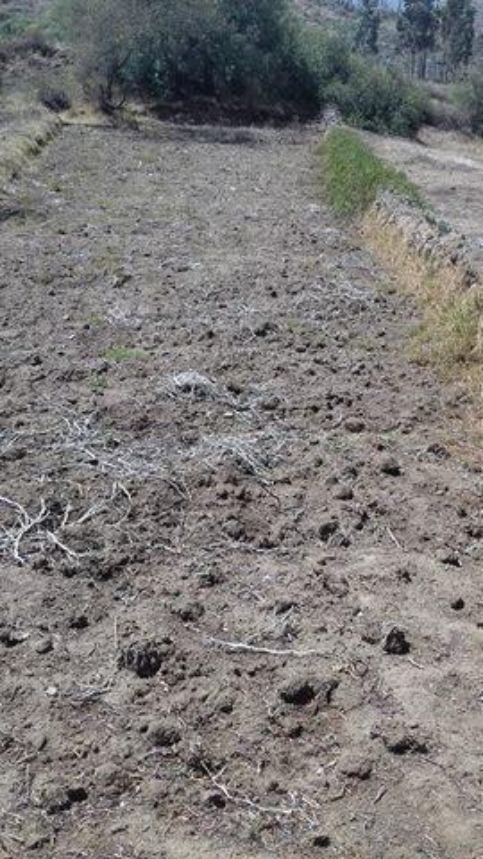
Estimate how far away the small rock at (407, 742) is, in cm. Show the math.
Edge pixels: (384, 745), (426, 741)
Physical span ≈ 15.5 cm
Span in pixels = sqrt((426 - 384)^2 + (745 - 741)^2) = 42 px
Focal length ≈ 1010 px
Depth = focal length * physical span / span in pixels = 1010 * 15.5 / 42 = 372.7 cm
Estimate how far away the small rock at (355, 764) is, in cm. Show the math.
Edge pixels: (338, 766), (372, 766)
Physical span ≈ 11.8 cm
Span in pixels = 372 - 338 = 34 px
Depth = focal length * physical span / span in pixels = 1010 * 11.8 / 34 = 350.5 cm
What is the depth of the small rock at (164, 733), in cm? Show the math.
Edge pixels: (147, 734), (180, 734)
Physical span ≈ 12.2 cm
Span in pixels = 180 - 147 = 33 px
Depth = focal length * physical span / span in pixels = 1010 * 12.2 / 33 = 373.4 cm
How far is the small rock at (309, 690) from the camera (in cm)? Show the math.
Edge pixels: (279, 692), (336, 688)
Physical span ≈ 22.4 cm
Span in pixels = sqrt((336 - 279)^2 + (692 - 688)^2) = 57 px
Depth = focal length * physical span / span in pixels = 1010 * 22.4 / 57 = 396.9 cm
